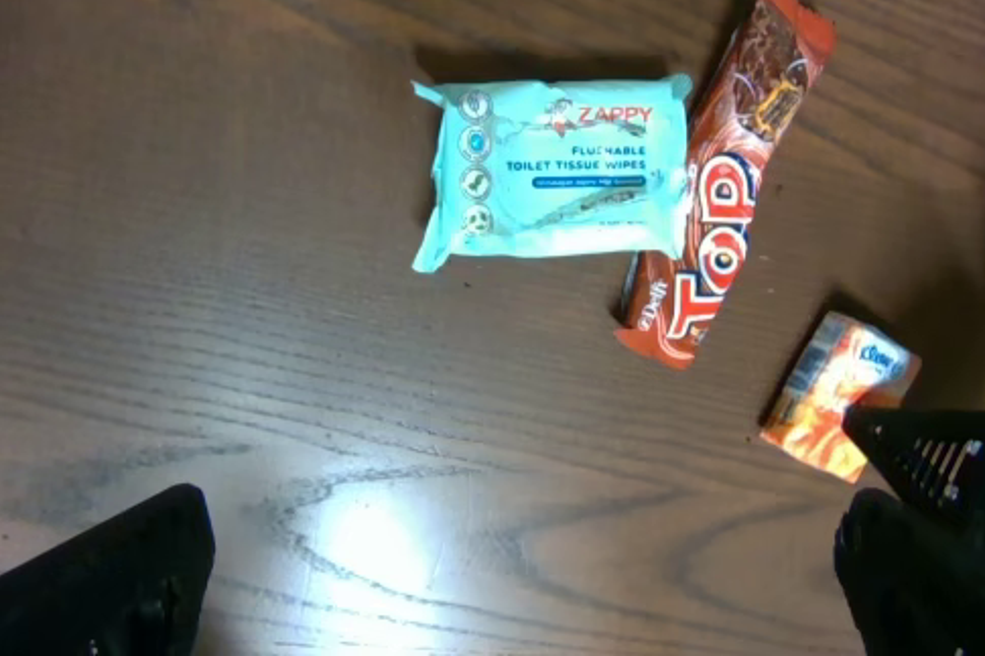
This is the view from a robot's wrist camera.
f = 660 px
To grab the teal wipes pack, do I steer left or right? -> right
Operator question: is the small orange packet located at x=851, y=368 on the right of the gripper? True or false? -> true
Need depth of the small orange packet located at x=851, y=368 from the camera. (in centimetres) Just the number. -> 32.6
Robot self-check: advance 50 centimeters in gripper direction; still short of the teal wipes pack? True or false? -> false
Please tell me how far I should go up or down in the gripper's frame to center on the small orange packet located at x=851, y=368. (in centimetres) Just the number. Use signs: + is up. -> -10.5
